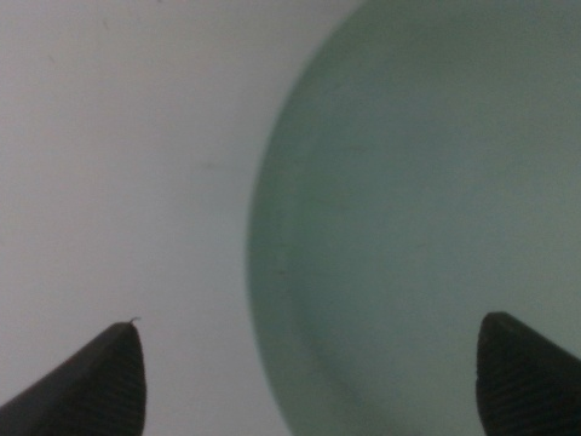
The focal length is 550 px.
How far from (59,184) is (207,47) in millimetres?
62

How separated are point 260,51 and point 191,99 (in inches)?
1.05

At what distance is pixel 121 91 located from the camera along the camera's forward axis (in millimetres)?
170

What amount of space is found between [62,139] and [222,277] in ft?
0.21

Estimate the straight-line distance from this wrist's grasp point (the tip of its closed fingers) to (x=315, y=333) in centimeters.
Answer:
5.6

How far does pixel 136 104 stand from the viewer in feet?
0.56

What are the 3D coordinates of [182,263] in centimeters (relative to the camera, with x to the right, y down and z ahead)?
(-3.4, 1.4, 17.2)

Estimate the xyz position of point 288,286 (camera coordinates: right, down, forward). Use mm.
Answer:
(-1, 22, 174)

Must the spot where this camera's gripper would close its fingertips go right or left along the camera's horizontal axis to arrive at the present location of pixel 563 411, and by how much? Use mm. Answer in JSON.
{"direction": "right", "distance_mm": 36}

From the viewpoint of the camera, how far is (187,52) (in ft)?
0.56

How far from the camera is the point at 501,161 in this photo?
174mm

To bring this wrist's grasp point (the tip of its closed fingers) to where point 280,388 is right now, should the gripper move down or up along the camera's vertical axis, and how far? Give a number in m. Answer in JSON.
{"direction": "down", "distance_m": 0.025}

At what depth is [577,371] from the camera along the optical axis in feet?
0.29

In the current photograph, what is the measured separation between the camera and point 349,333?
0.17 m

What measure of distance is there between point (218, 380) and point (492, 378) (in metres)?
0.09

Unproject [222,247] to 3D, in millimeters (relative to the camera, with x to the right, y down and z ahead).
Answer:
(-22, 9, 173)

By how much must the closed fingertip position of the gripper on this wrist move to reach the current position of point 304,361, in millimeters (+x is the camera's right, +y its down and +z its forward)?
(-1, 17, 56)

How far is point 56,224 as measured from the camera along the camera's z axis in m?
0.17

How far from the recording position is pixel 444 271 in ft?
0.57

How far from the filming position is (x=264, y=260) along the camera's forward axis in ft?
0.57

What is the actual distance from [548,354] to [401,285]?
8.1cm

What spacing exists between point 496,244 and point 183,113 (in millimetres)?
108
